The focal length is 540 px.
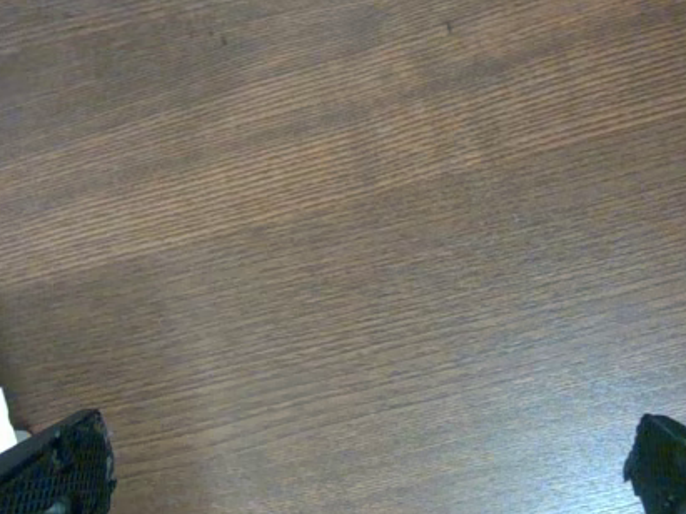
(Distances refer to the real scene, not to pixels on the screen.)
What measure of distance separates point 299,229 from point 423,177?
0.065 m

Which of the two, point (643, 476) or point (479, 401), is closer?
point (643, 476)

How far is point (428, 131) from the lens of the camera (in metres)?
0.261

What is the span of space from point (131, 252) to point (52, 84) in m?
0.094

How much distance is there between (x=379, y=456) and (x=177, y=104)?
0.199 metres

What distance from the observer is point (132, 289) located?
272mm

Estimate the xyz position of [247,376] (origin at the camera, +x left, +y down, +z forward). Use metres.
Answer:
(0.046, 0.058, 0.268)

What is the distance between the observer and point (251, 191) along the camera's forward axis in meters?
0.267

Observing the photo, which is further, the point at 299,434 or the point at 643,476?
the point at 299,434

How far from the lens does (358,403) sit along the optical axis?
0.265m

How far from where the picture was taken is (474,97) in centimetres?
25.9

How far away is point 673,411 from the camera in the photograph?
25.4 cm

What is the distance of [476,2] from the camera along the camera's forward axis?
259mm

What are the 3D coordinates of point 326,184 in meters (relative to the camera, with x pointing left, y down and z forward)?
(0.008, -0.036, 0.264)

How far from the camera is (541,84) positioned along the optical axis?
0.843 feet

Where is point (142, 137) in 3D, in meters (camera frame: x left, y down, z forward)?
(0.099, -0.059, 0.271)

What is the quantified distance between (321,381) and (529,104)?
169mm

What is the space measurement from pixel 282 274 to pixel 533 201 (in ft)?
0.416

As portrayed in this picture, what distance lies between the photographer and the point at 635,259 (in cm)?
25.5

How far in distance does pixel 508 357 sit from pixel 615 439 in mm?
65
